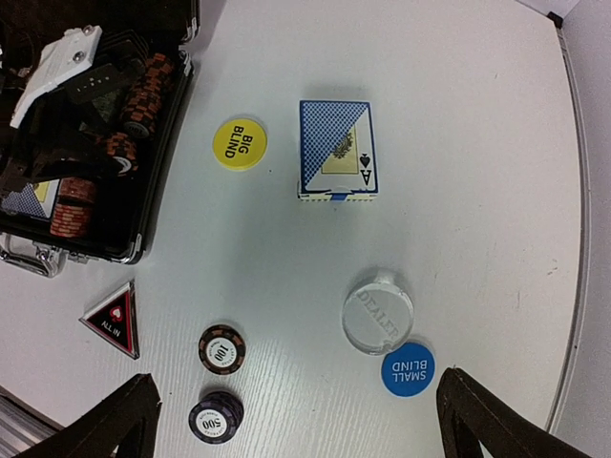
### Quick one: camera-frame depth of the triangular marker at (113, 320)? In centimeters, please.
25.8 cm.

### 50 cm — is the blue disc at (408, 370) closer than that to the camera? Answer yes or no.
Yes.

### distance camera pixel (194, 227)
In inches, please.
11.1 in.

